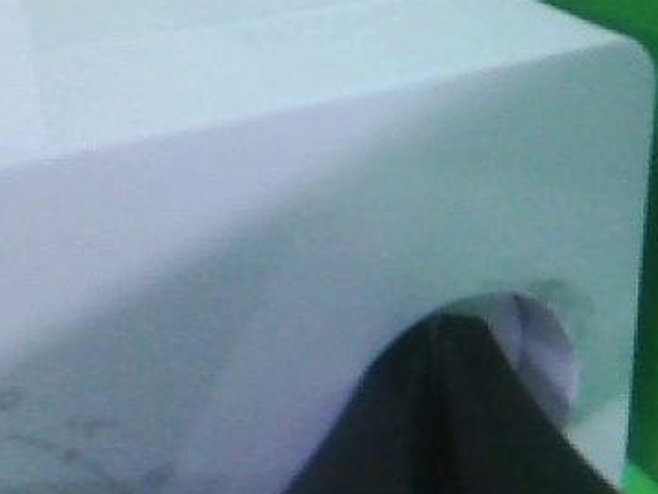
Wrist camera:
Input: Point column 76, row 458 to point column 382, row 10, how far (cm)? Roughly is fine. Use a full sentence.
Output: Between point column 76, row 458 and point column 382, row 10, the distance is 6 cm.
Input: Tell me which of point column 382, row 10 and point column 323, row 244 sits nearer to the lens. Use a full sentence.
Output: Comparing point column 382, row 10 and point column 323, row 244, the smaller distance from the camera belongs to point column 323, row 244.
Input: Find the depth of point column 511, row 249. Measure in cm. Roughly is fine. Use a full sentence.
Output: Relative to the camera, point column 511, row 249 sits at a depth of 11 cm.
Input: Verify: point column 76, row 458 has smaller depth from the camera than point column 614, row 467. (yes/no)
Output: yes
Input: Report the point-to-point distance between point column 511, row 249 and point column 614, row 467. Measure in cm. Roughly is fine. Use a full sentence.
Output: The distance of point column 511, row 249 from point column 614, row 467 is about 4 cm.
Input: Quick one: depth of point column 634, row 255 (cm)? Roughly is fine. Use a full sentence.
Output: The distance between the camera and point column 634, row 255 comes out to 11 cm.
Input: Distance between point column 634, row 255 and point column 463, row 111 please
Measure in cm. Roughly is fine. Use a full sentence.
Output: In the real scene, point column 634, row 255 and point column 463, row 111 are separated by 3 cm, point to point.
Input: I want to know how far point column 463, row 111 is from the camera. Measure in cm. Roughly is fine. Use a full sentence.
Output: Point column 463, row 111 has a depth from the camera of 10 cm.
